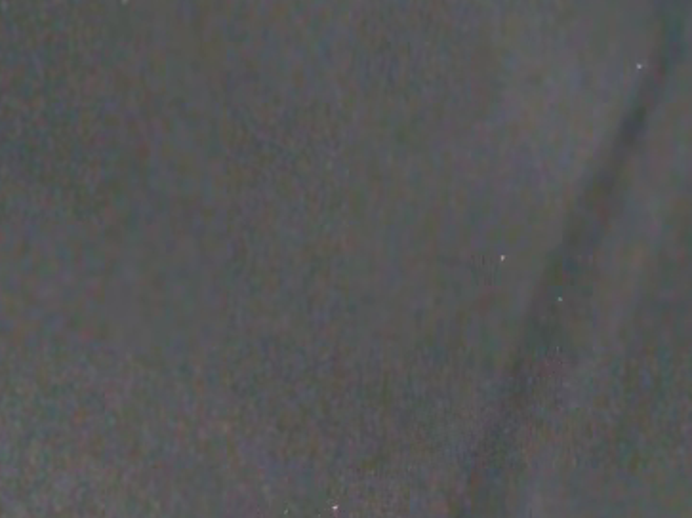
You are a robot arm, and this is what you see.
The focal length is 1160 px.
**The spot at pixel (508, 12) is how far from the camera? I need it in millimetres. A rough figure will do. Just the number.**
268

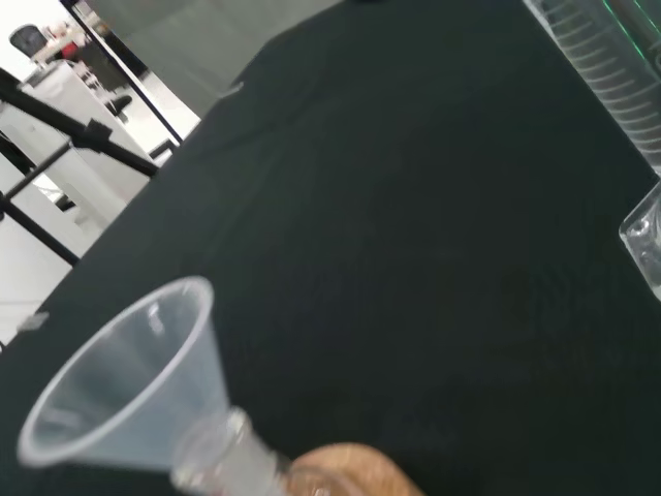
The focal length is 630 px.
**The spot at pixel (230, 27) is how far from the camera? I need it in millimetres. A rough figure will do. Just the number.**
1157

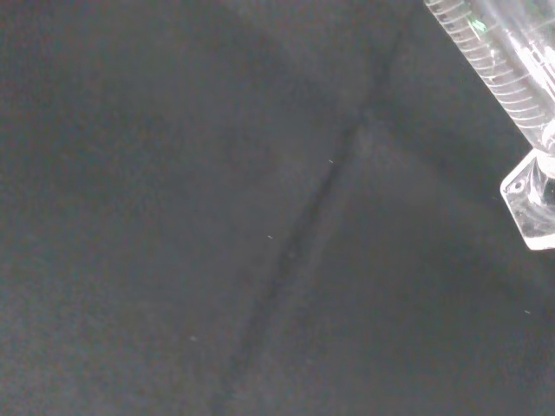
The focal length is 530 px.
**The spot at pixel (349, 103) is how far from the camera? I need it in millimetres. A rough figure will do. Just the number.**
314

